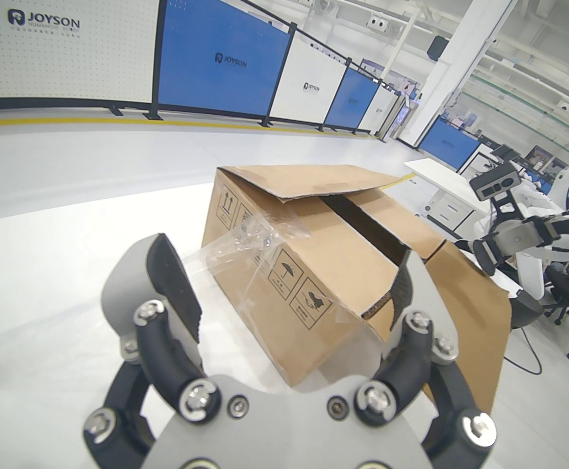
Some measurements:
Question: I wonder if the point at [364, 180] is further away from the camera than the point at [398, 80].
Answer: No

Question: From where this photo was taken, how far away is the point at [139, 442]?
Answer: 61 mm

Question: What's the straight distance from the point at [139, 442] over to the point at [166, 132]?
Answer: 2410 mm

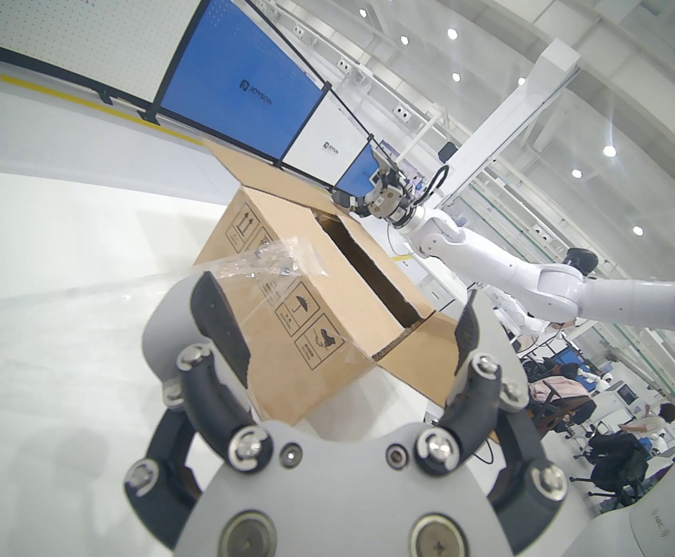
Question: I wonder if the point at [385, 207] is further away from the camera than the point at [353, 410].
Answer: Yes

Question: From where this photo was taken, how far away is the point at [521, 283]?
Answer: 499 mm

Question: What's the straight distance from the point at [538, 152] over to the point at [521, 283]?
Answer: 6929 mm

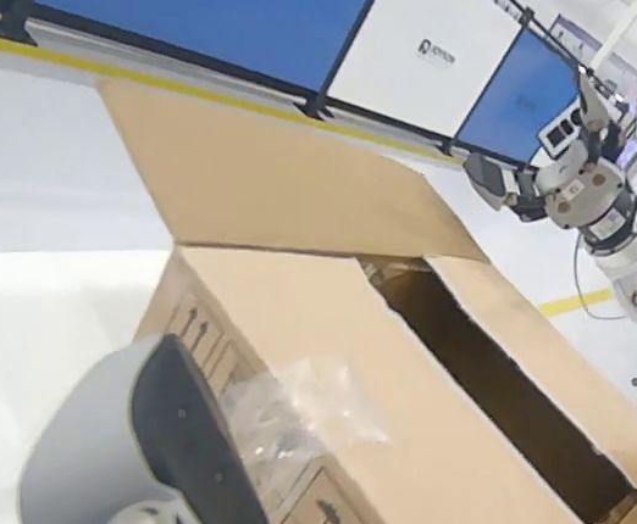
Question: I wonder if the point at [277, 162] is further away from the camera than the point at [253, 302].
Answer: Yes

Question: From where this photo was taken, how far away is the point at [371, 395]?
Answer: 277 mm

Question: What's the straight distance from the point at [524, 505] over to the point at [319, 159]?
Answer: 293 mm

